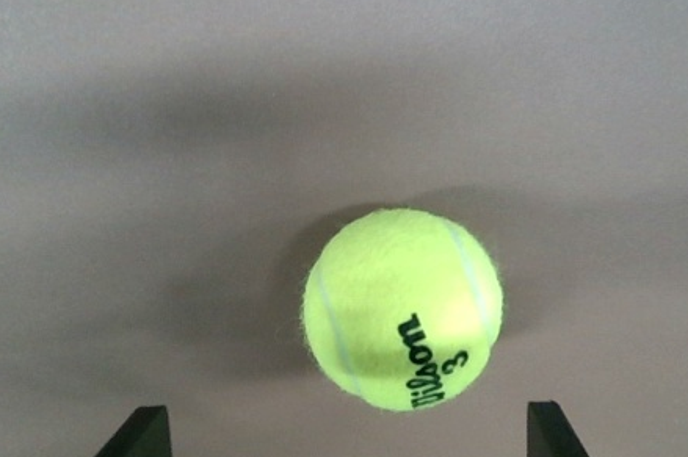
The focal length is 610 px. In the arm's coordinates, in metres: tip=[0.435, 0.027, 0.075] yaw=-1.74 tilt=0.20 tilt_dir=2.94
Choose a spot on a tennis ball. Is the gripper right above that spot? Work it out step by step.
Tennis ball: at (405, 298)
Where the gripper would land: (353, 369)
Gap right in the image ≈ 0.016 m
Gap up in the image ≈ 0.024 m
Image right, in the arm's axes = (cos(yaw), sin(yaw)) = (cos(-1.74), sin(-1.74)) = (-0.168, -0.986)
Image up, in the arm's axes = (-sin(yaw), cos(yaw)) = (0.986, -0.168)
Move = gap right × image right + gap up × image up = 0.016 × (-0.168, -0.986) + 0.024 × (0.986, -0.168) = (0.021, -0.020) m
Target = tip + move = (0.435, 0.027) + (0.021, -0.020) = (0.456, 0.007) m
Distance to move = √(0.021² + (-0.020)²) = 0.029 m
Lined up (within 0.02 m)? 0.029 ≥ 0.02, so no
